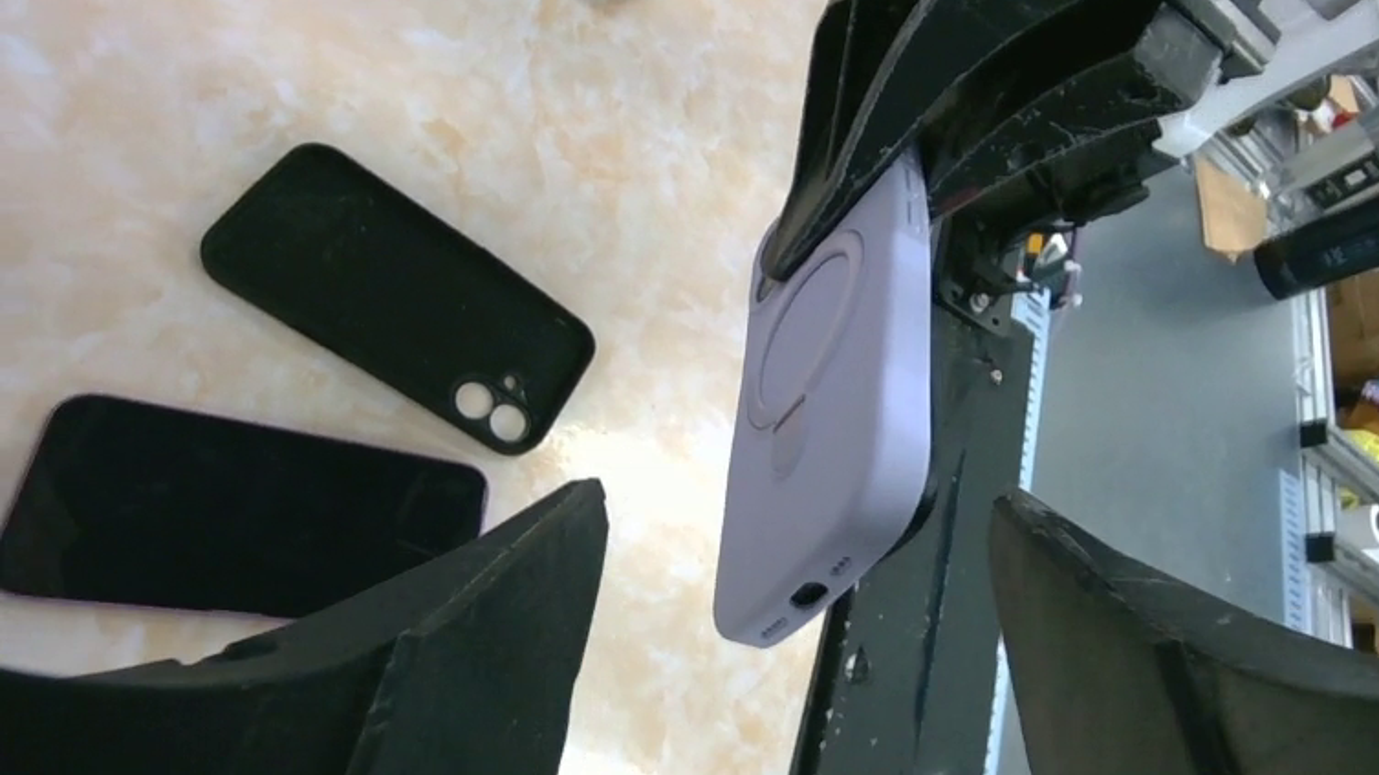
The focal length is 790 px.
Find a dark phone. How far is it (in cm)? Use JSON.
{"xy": [185, 510], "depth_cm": 28.0}
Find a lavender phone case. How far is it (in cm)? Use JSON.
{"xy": [832, 431], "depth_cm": 16.1}
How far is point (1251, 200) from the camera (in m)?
0.881
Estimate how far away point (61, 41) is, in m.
0.300
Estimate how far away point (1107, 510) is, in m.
0.591
